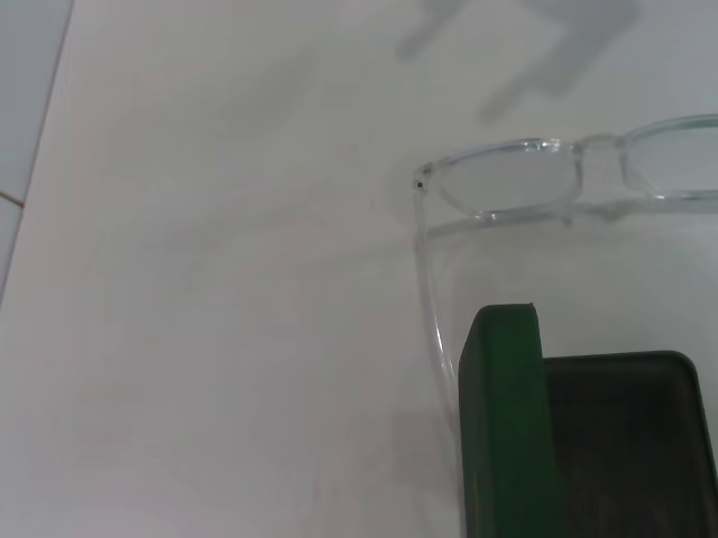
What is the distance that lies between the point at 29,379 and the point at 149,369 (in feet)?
0.288

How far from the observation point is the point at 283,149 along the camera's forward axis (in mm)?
389

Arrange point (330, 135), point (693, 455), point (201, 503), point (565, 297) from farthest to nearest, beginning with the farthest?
point (330, 135), point (201, 503), point (565, 297), point (693, 455)

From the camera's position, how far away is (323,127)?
0.382m

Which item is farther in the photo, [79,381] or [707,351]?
[79,381]

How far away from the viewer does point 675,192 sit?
0.286m

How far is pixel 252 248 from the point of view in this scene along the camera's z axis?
14.65 inches

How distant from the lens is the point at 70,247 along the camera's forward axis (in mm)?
433

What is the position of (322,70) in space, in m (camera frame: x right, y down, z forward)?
(-0.017, -0.118, 0.399)

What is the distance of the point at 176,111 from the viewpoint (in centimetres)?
44.0

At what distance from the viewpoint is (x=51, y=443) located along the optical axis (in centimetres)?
38.1

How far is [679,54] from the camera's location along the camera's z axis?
30.8cm

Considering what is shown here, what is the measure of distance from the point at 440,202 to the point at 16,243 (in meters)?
0.290

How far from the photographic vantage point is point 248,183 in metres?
0.391

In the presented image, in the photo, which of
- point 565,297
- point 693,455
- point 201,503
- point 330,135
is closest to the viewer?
point 693,455

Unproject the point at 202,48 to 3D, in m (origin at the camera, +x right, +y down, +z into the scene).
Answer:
(-0.098, -0.147, 0.452)

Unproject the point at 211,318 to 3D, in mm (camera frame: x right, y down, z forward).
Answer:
(-75, 25, 366)

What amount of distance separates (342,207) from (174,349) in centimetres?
11.8

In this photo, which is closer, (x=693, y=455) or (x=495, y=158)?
(x=693, y=455)

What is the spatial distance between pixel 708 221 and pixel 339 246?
0.543 ft

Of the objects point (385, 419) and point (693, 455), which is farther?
point (385, 419)

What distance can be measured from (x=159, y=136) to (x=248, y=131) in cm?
6.9

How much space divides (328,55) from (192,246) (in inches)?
5.37
